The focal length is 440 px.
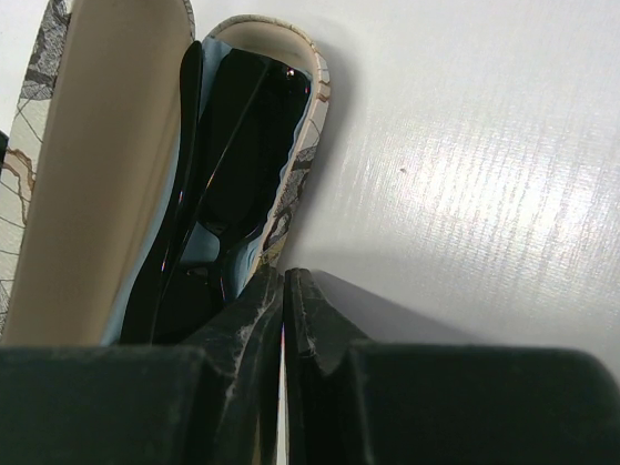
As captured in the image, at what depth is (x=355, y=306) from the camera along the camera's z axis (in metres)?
0.14

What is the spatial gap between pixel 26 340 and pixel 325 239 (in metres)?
0.10

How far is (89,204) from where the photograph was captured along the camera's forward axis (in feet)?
0.42

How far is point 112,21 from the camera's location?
0.11 m

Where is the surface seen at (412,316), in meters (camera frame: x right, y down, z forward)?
(0.030, 0.025, 0.129)

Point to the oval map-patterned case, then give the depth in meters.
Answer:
(73, 172), 0.121 meters

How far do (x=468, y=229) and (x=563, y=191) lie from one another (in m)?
0.02

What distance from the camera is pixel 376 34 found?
0.14 metres

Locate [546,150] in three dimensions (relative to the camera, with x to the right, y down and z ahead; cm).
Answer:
(5.9, -2.1, 11.0)

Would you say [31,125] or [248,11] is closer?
[31,125]

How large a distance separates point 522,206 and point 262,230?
0.08m

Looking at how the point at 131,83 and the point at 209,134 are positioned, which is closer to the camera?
the point at 131,83

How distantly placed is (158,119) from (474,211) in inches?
3.88

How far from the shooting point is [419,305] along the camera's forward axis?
12.8cm

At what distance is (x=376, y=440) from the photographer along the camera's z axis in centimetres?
2.9

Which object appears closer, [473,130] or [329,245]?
[473,130]

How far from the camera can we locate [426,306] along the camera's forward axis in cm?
12.6

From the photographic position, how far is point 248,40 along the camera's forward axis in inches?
5.76
